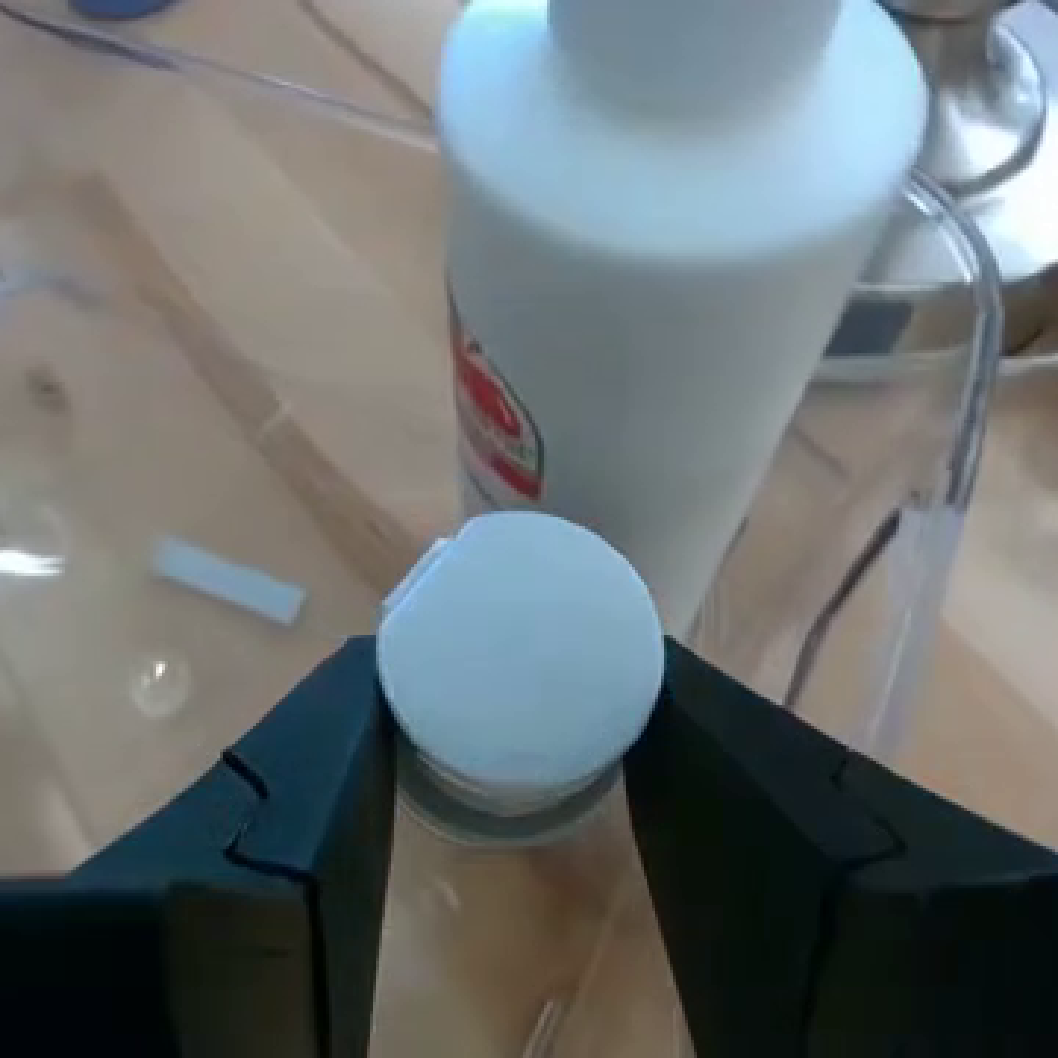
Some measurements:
Would you mind estimating how wide the white-capped bottle seen at (518, 671) is?
Answer:
Maybe 2.7 centimetres.
